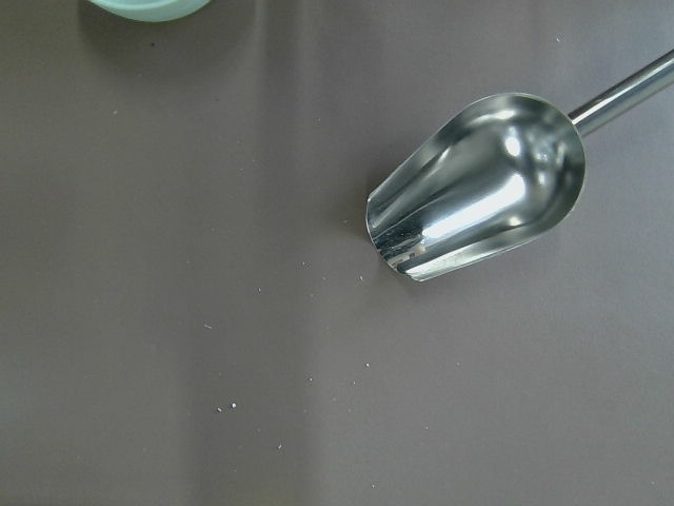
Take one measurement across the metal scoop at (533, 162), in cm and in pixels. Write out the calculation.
Real size ≈ 9.1 cm
Edges: (490, 97), (567, 213)
Size in pixels = √((567 - 490)² + (213 - 97)²) = 139 px
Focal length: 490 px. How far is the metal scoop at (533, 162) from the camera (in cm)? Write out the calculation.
Depth = focal length · real size / size in pixels = 490 · 9.1 / 139 = 32.1 cm
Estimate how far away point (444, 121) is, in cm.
35.7
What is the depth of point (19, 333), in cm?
36.5
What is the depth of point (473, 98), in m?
0.357
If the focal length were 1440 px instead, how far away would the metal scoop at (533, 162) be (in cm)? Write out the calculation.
Depth = focal length · real size / size in pixels = 1440 · 9.1 / 139 = 94.3 cm
